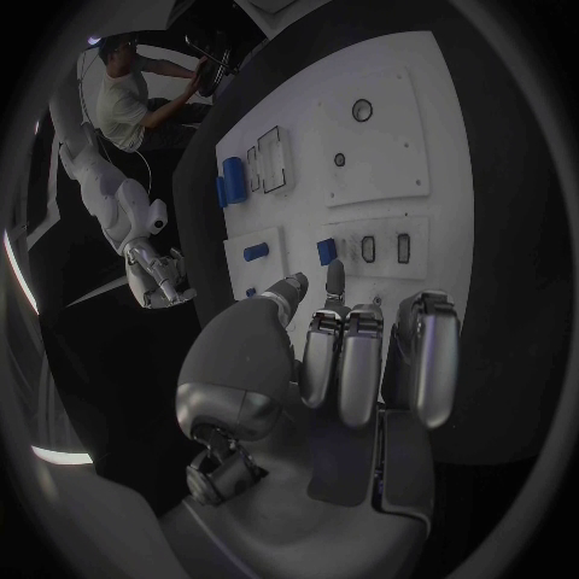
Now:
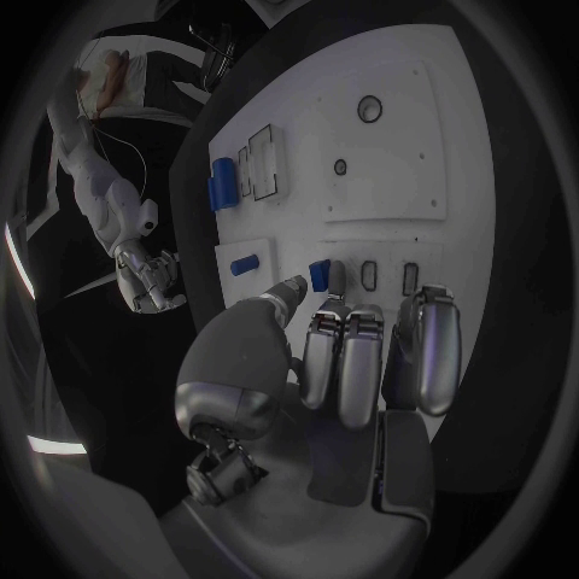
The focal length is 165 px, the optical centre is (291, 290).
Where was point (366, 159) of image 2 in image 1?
[360, 152]
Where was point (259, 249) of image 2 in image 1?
[269, 237]
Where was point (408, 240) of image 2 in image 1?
[399, 216]
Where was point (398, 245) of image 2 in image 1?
[391, 220]
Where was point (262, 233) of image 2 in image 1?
[270, 223]
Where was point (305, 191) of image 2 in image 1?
[310, 182]
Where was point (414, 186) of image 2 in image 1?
[401, 170]
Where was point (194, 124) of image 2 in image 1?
[201, 126]
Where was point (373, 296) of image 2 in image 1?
[372, 266]
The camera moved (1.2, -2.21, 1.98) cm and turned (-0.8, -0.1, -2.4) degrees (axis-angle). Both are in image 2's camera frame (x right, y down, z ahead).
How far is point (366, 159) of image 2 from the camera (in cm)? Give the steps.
Match in image 1: (360, 152)
Lens distortion: too large to triangulate
Depth ≈ 10.8 cm
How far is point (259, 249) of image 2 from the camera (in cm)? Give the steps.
Match in image 1: (269, 237)
Lens distortion: too large to triangulate
Depth ≈ 20.2 cm
